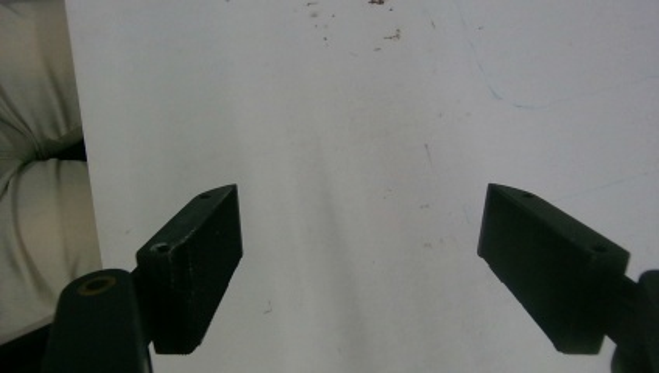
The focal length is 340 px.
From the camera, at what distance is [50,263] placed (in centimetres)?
34.3

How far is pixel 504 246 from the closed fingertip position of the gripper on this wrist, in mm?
45

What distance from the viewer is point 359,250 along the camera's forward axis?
23.1cm

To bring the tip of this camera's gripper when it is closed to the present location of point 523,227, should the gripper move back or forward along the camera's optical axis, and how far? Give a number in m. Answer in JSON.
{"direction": "back", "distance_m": 0.027}

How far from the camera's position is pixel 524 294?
8.5 centimetres

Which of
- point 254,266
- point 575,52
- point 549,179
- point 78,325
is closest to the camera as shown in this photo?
point 78,325

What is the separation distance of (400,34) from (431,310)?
206mm

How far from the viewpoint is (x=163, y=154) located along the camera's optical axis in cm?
23.6

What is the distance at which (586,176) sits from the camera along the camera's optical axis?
0.251 metres

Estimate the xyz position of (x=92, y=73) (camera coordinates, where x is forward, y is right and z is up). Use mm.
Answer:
(245, -173, 82)

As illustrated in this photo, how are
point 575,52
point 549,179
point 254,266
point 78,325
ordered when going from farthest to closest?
point 575,52
point 549,179
point 254,266
point 78,325

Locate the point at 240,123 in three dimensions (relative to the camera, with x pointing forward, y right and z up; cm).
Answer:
(24.3, -6.4, 4.5)

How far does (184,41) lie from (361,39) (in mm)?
135

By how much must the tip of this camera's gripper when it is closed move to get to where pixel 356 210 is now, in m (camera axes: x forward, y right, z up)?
(0.123, 0.011, -0.010)

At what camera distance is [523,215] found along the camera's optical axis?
0.279ft

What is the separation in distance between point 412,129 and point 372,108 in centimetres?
3.4

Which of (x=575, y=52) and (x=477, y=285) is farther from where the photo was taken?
(x=575, y=52)

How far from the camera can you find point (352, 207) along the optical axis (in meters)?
0.236

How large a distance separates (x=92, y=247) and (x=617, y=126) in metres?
0.494

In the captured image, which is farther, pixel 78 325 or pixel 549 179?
pixel 549 179

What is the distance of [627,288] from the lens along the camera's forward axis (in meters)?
0.066

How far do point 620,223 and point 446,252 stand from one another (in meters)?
0.134

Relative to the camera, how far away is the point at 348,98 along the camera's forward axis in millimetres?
251

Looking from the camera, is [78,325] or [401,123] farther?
[401,123]

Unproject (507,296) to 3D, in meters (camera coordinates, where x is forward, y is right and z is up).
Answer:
(0.231, 0.123, -0.076)

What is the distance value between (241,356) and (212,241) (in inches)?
6.44

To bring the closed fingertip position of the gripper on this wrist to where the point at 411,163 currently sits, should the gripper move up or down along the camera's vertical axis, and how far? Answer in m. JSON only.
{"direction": "up", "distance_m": 0.023}
